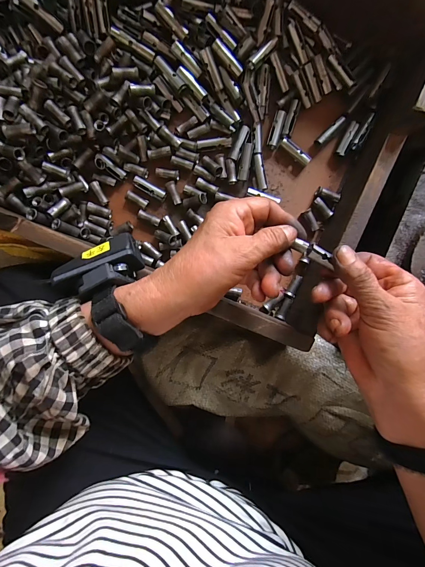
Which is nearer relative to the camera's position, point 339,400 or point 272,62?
point 272,62

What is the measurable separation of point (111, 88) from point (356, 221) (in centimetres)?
27.1

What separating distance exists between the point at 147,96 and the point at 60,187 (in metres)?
0.125

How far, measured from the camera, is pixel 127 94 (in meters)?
0.290

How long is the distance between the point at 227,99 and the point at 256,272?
191 millimetres

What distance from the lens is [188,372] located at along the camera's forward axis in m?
0.334

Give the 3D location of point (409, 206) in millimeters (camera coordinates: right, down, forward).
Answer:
(202, -78, 300)

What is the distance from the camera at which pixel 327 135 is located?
31.2 centimetres

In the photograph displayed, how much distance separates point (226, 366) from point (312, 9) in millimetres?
389

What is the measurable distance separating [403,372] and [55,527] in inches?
11.47

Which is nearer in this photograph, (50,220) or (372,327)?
(372,327)

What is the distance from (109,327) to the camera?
0.212m

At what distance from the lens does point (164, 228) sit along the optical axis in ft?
1.045

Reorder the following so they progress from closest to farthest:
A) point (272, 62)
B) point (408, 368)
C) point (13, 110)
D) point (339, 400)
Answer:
point (408, 368)
point (13, 110)
point (272, 62)
point (339, 400)

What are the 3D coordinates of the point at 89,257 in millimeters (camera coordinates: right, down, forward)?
(-102, -21, 241)

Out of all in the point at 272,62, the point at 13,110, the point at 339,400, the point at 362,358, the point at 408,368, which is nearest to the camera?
the point at 408,368

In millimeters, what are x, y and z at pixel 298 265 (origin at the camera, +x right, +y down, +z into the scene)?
(97, -21, 331)

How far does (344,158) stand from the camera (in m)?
0.324

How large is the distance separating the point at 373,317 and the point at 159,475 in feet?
0.910

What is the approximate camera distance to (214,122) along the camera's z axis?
0.310m

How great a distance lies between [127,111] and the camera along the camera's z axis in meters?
0.297

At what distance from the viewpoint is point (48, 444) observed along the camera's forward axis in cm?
24.4

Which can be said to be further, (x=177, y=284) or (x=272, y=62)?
(x=272, y=62)
